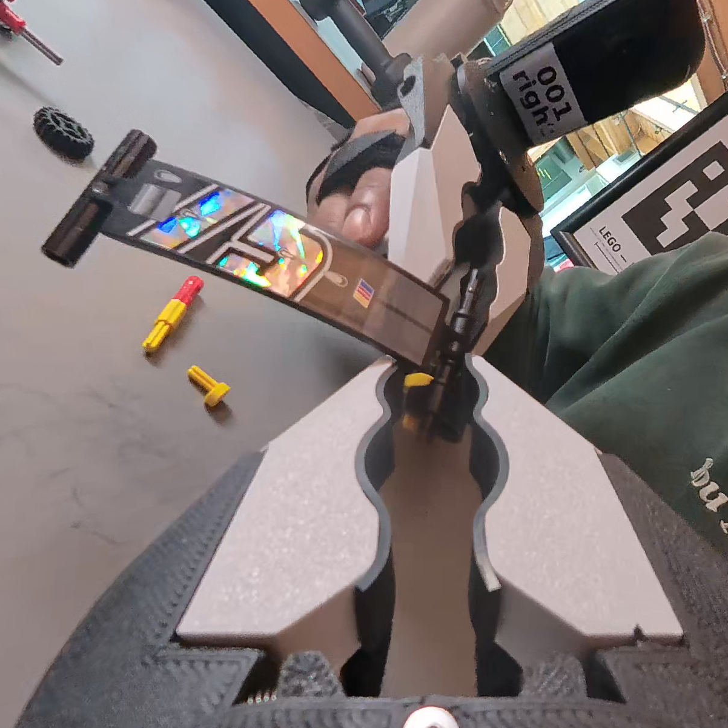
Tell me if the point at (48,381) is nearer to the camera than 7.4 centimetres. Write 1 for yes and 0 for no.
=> 0
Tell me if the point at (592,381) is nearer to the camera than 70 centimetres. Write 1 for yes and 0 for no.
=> 1
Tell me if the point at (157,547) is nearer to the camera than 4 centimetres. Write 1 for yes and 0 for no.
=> 0
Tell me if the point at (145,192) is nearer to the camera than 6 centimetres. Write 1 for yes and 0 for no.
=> 0
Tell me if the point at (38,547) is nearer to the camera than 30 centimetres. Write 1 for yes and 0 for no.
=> 1
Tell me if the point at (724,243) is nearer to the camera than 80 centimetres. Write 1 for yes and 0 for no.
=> 1
